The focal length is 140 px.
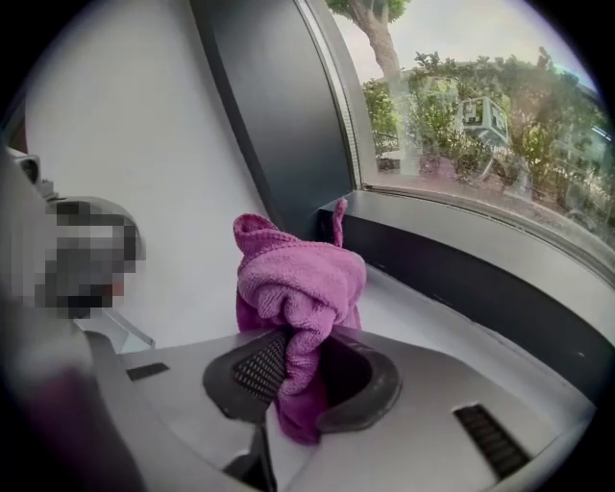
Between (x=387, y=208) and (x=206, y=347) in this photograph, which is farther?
(x=387, y=208)

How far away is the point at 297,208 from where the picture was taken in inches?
6.06

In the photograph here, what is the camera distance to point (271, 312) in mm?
80

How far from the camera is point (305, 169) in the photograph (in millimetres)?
141

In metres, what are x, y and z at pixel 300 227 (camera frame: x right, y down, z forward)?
(-0.008, -0.025, 0.165)

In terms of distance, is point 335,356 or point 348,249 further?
point 348,249

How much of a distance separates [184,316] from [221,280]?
0.083 m

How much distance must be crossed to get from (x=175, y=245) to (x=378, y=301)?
0.218 metres

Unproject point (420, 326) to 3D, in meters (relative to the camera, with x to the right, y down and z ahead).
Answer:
(0.083, 0.056, 0.083)

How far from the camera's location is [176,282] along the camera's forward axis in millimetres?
145

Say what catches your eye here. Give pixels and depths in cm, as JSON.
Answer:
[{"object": "cloth", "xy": [298, 287], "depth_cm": 7.7}]

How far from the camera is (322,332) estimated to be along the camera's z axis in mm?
78

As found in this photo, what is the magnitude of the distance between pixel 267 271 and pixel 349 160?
0.171 metres

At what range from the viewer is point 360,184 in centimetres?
18.6

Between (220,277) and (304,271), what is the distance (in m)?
0.151

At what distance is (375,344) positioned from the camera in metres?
0.064

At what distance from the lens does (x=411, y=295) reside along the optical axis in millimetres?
103

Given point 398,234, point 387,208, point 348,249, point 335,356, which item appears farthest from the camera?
point 348,249
